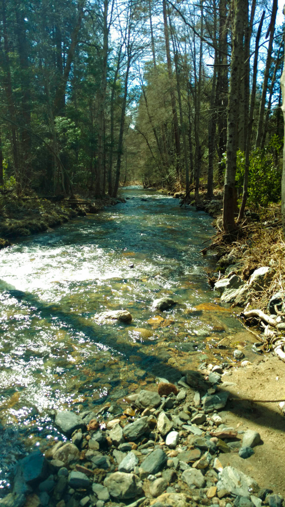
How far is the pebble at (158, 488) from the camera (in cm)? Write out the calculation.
Opposite edges: (149, 492), (166, 480)
Physical size ≈ 13.8 cm
Size in the image = √((166 − 149)² + (492 − 480)²) = 21 px
Focal length ≈ 310 px
Distance = focal length × physical size ÷ size in the image = 310 × 13.8 ÷ 21 = 203.7 cm
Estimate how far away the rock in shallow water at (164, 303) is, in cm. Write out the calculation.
Opposite edges: (152, 307), (174, 301)
Physical size ≈ 35.7 cm
Size in the image = √((174 − 152)² + (307 − 301)²) = 23 px
Distance = focal length × physical size ÷ size in the image = 310 × 35.7 ÷ 23 = 481.2 cm
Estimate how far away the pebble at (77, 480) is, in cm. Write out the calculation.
Opposite edges: (68, 480), (89, 480)
Physical size ≈ 14.9 cm
Size in the image = 89 − 68 = 21 px
Distance = focal length × physical size ÷ size in the image = 310 × 14.9 ÷ 21 = 220.0 cm
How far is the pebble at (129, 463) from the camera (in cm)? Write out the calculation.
Opposite edges: (134, 453), (120, 471)
Physical size ≈ 16.7 cm
Size in the image = √((134 − 120)² + (471 − 453)²) = 23 px
Distance = focal length × physical size ÷ size in the image = 310 × 16.7 ÷ 23 = 225.1 cm
